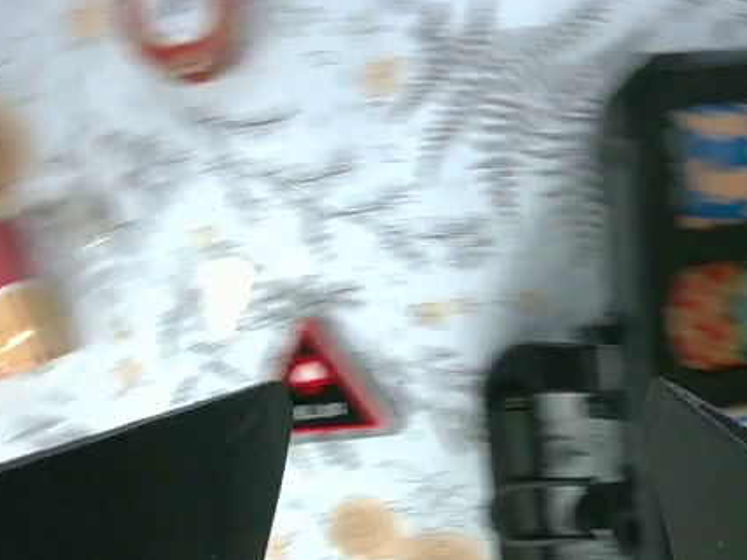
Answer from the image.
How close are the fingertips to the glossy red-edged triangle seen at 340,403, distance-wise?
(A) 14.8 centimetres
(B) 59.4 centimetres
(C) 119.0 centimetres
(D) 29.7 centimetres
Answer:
A
